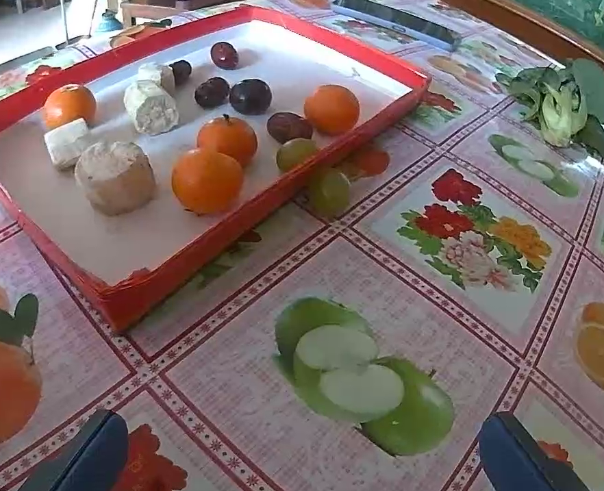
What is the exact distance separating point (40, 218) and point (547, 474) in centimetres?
23.8

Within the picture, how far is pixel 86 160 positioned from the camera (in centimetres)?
18.9

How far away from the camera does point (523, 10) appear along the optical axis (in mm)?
1005

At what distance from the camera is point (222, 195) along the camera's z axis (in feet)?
0.648

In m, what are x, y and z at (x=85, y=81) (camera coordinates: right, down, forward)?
(-0.165, -0.131, 0.278)

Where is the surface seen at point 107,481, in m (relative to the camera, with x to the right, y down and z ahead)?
(-0.047, 0.055, 0.082)

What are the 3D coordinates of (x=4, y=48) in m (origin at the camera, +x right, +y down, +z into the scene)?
(-2.022, -1.433, 2.135)

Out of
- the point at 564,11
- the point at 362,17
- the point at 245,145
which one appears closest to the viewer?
the point at 245,145

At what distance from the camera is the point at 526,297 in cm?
21.0

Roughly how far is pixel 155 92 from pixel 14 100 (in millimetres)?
112

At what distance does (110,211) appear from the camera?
0.650ft

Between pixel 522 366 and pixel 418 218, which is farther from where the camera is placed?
pixel 418 218

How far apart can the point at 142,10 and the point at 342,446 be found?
164.4 cm

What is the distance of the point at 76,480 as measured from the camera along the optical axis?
7.0 centimetres

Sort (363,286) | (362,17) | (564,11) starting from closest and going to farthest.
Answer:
(363,286) → (362,17) → (564,11)

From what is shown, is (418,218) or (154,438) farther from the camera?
(418,218)

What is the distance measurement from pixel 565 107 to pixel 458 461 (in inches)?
13.54

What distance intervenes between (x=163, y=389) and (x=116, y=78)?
257 millimetres

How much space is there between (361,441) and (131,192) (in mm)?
156

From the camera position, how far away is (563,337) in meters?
0.195

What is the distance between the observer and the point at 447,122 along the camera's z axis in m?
0.324

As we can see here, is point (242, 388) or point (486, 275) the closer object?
point (242, 388)

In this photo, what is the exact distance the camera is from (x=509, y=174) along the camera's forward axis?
286mm
